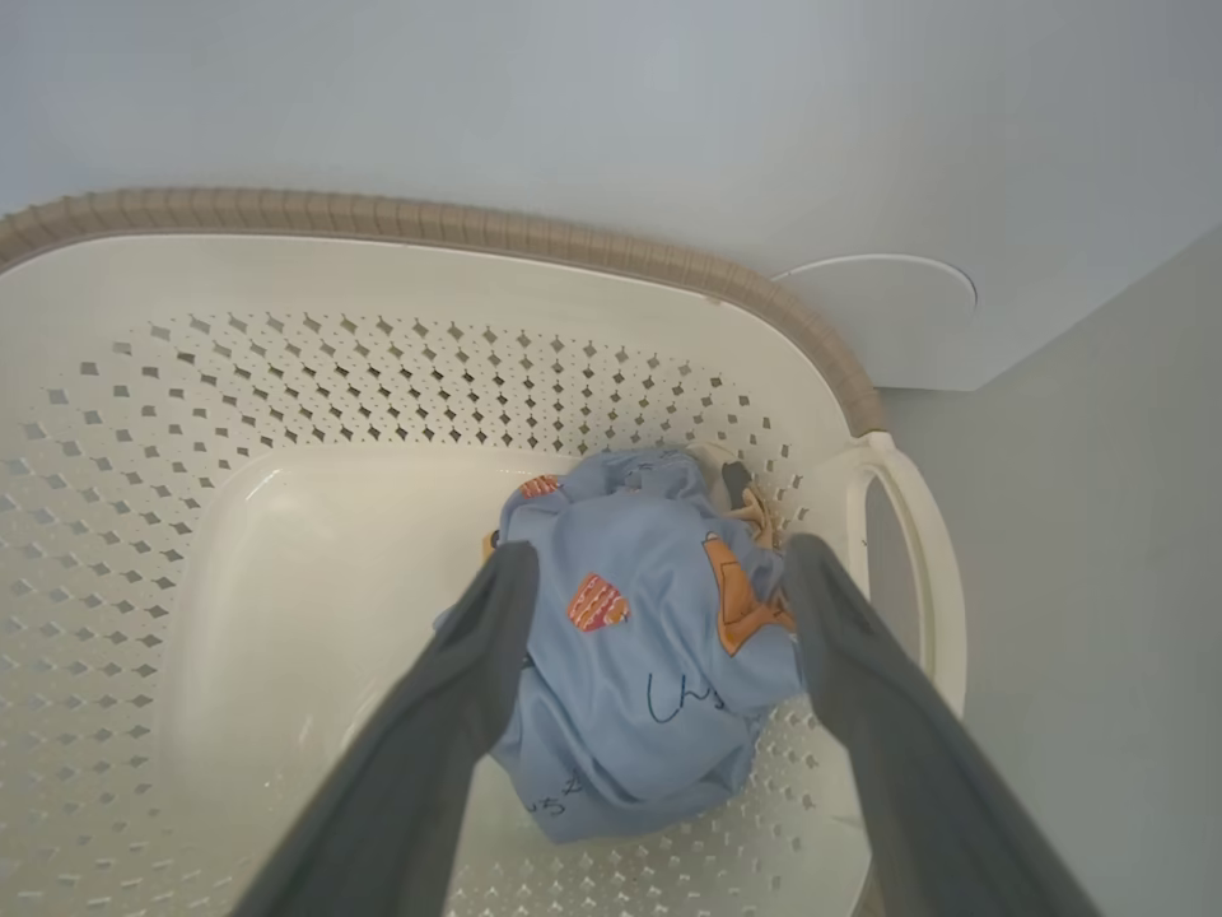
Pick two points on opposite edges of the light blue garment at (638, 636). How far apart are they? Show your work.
Actual size ≈ 14.2 cm
Opposite edges: (620, 452), (658, 827)
Size in the image = √((658 - 620)² + (827 - 452)²) = 377 px
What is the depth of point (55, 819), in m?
0.192
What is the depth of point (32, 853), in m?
0.178
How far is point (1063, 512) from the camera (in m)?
0.327
